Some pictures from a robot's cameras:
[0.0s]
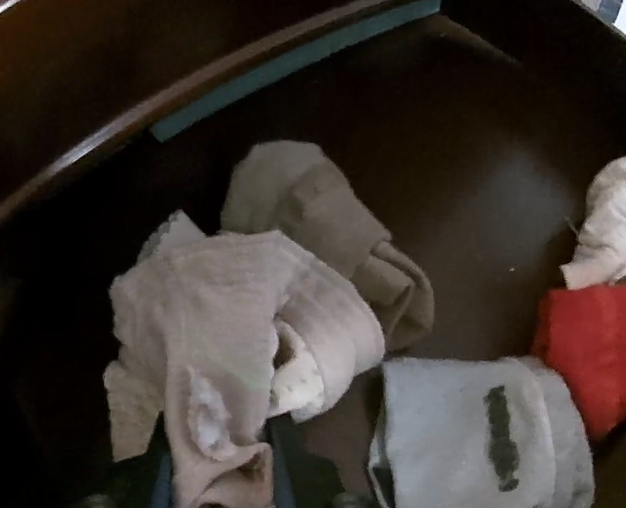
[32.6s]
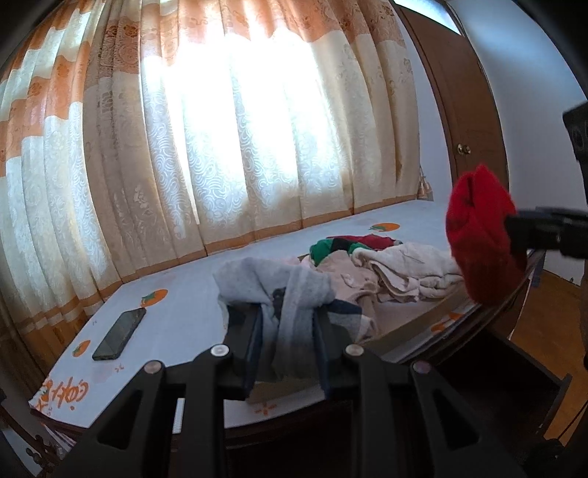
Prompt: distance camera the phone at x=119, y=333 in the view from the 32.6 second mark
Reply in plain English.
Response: The phone at x=119, y=333 in the view from the 32.6 second mark sits 32.5 cm from the camera.

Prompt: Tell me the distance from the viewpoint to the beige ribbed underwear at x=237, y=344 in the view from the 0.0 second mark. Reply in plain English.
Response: Looking through the camera, the beige ribbed underwear at x=237, y=344 in the view from the 0.0 second mark is about 10.0 cm away.

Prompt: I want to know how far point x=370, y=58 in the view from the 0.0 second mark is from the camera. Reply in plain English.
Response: The depth of point x=370, y=58 in the view from the 0.0 second mark is 24.1 cm.

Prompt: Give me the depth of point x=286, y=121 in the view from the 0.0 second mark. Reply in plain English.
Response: The camera is separated from point x=286, y=121 in the view from the 0.0 second mark by 21.3 cm.

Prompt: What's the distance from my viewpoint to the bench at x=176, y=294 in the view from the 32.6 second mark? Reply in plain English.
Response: The z-distance from the camera to the bench at x=176, y=294 in the view from the 32.6 second mark is 46.4 cm.

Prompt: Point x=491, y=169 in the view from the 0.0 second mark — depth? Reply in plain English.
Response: The image puts point x=491, y=169 in the view from the 0.0 second mark at a depth of 20.0 cm.

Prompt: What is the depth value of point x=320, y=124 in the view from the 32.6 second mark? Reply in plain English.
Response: Seen from the camera, point x=320, y=124 in the view from the 32.6 second mark lies at a depth of 63.8 cm.

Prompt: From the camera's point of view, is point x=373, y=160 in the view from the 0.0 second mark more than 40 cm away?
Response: No.

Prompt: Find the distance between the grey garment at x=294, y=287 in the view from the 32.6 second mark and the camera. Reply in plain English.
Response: From where the picture was taken, the grey garment at x=294, y=287 in the view from the 32.6 second mark is about 10.9 cm away.

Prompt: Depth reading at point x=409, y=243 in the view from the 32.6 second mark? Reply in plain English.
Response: The depth at point x=409, y=243 in the view from the 32.6 second mark is 27.2 cm.

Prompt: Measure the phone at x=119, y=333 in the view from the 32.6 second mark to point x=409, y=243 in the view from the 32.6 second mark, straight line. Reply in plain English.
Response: The straight-line distance between the phone at x=119, y=333 in the view from the 32.6 second mark and point x=409, y=243 in the view from the 32.6 second mark is 52.1 cm.

